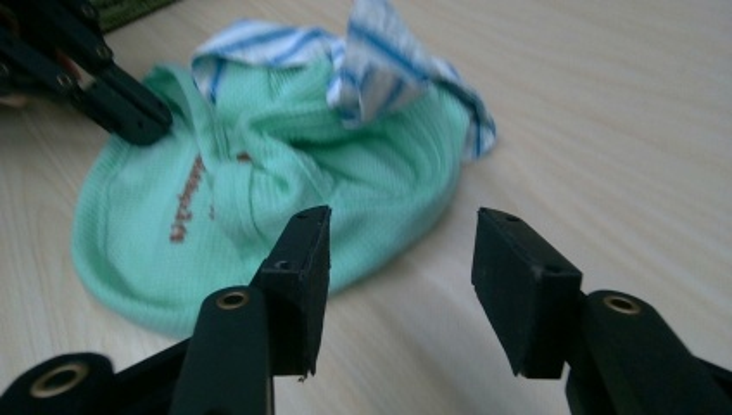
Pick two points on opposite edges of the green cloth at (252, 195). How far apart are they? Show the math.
Real span: about 19.7 cm
Opposite edges: (77, 207), (456, 183)
Apparent span = sqrt((456 - 77)^2 + (207 - 183)^2) = 380 px
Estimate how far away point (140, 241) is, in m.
0.19
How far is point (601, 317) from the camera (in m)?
0.06
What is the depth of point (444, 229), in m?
0.17
